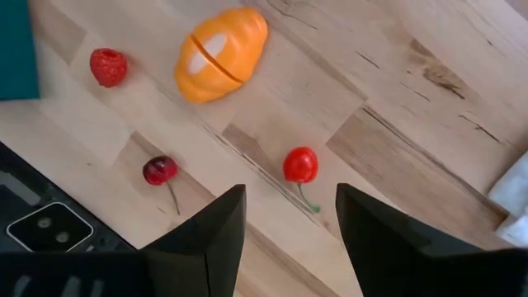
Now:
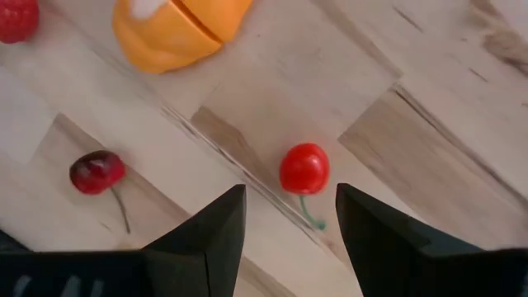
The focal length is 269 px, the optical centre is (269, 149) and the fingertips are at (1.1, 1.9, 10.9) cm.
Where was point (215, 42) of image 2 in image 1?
[237, 83]
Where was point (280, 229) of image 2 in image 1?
[287, 212]
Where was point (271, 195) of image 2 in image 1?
[279, 186]
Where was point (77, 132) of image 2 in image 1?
[146, 143]
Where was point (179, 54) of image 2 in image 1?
[214, 91]
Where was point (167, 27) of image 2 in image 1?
[207, 76]
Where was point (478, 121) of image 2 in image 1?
[427, 129]
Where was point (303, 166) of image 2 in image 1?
[299, 163]
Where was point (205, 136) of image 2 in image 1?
[232, 145]
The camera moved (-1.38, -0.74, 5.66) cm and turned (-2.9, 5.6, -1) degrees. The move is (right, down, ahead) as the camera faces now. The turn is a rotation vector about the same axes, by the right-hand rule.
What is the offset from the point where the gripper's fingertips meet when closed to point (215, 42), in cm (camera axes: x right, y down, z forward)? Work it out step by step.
Match in image 1: (237, 83)
Lens distortion: small
Without the rotation = (237, 83) rotated by (2.9, -5.6, 1) degrees = (211, 66)
Parallax in y = 66 - 42 = 24 px
Pixels from centre = 66 - 149 = -83 px
Depth = (focal length * move down - pixels from centre * move ahead) / parallax = (269 * (-0.74) - (-83) * 5.66) / 24 = (-199.06 - (-469.78)) / 24 = 270.72 / 24 = 11.3 cm
Right of the camera = (x - centre x) * depth / focal length = (215 - 269) * 11.3 / 269 = -2.3 cm
Down from the camera = (y - centre y) * depth / focal length = (42 - 149) * 11.3 / 269 = -4.5 cm
Offset = (right, down, depth) - fingertips = (-2.3, -4.5, 11.3) - (1.1, 1.9, 10.9) = (-3.4, -6.4, 0.4) cm
If I closed now, would that point be between the fingertips? no
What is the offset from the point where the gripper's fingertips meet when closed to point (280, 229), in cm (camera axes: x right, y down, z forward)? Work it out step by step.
Match in image 1: (287, 212)
Lens distortion: small
Without the rotation = (287, 212) rotated by (2.9, -5.6, 1) degrees = (260, 198)
Parallax in y = 198 - 229 = -31 px
Pixels from centre = 198 - 149 = 49 px
Depth = (focal length * move down - pixels from centre * move ahead) / parallax = (269 * (-0.74) - 49 * 5.66) / (-31) = (-199.06 - 277.34) / (-31) = -476.4 / (-31) = 15.4 cm
Right of the camera = (x - centre x) * depth / focal length = (280 - 269) * 15.4 / 269 = 0.6 cm
Down from the camera = (y - centre y) * depth / focal length = (229 - 149) * 15.4 / 269 = 4.6 cm
Offset = (right, down, depth) - fingertips = (0.6, 4.6, 15.4) - (1.1, 1.9, 10.9) = (-0.5, 2.7, 4.5) cm
If I closed now, would that point be between the fingertips? no
